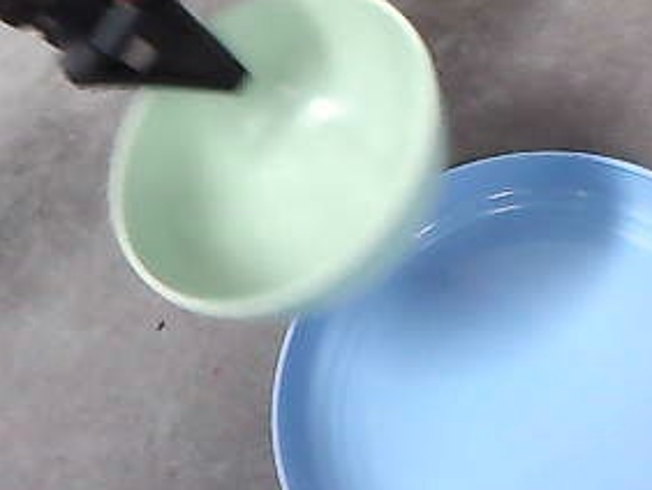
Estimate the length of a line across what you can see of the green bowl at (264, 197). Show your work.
Physical size ≈ 14.1 cm
Edge pixels: (154, 291), (414, 31)
Apparent size = √((414 − 154)² + (291 − 31)²) = 368 px
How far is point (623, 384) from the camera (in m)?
0.397
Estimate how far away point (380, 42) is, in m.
0.418
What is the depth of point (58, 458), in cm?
47.0
